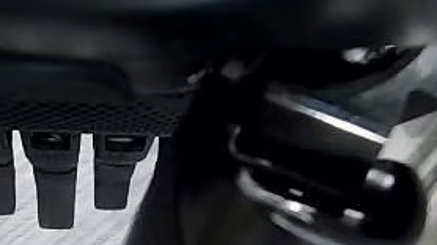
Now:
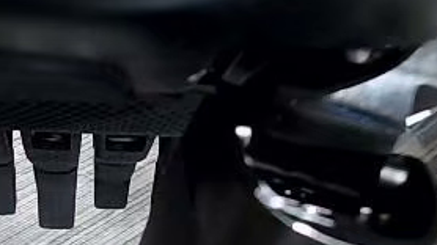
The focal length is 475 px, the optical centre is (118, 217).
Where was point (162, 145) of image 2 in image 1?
on the gripper
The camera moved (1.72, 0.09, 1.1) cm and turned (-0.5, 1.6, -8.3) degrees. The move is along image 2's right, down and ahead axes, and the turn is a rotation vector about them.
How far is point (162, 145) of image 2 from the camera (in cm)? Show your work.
In image 1: it moves with the camera, so can't triangulate
Depth ≈ 9.3 cm
